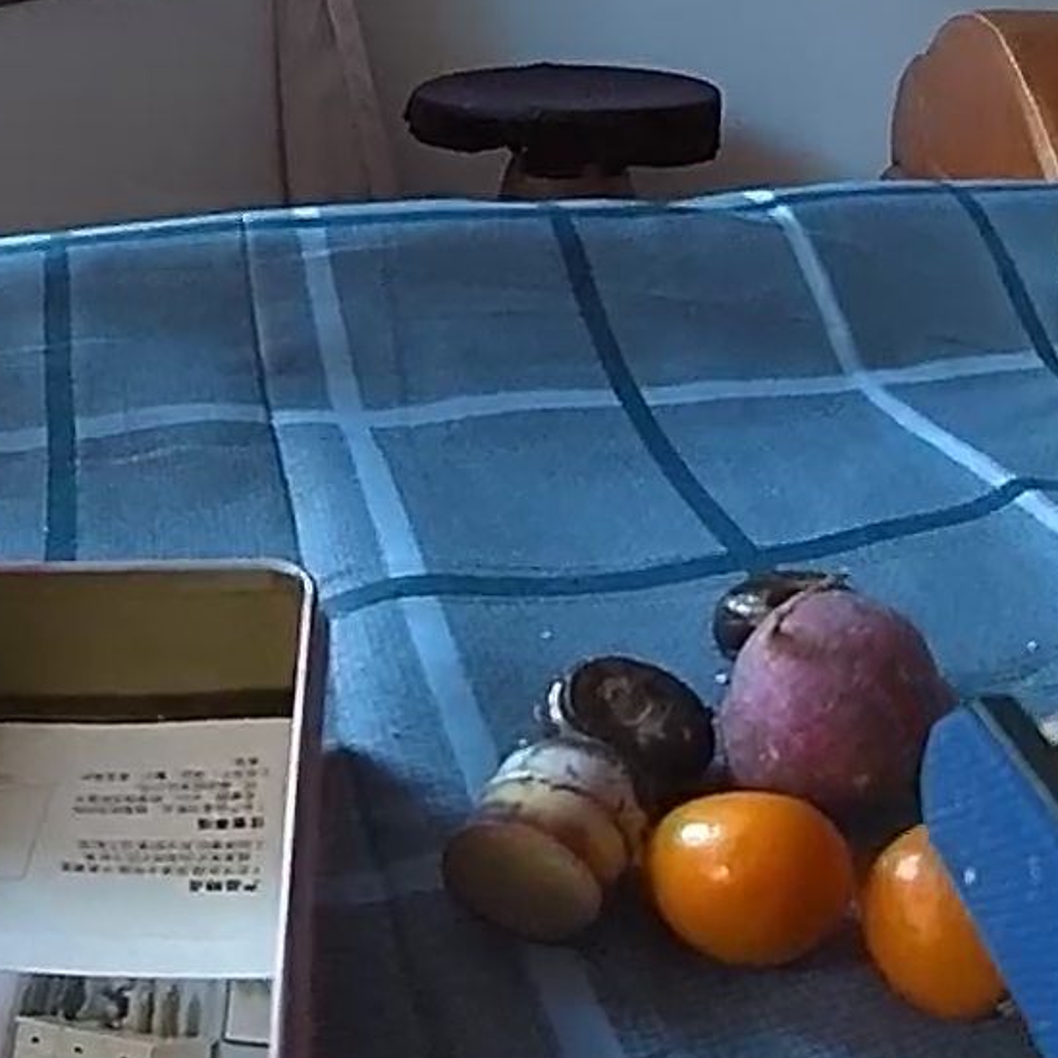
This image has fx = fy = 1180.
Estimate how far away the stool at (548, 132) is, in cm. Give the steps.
True size ≈ 57.6 cm
Edges: (409, 132), (721, 132)
Size in pixels = 721 - 409 = 312 px
Distance = focal length × true size / size in pixels = 1180 × 57.6 / 312 = 217.8 cm
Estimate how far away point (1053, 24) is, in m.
1.40
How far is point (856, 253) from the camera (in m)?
0.49
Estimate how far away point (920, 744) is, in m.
0.22
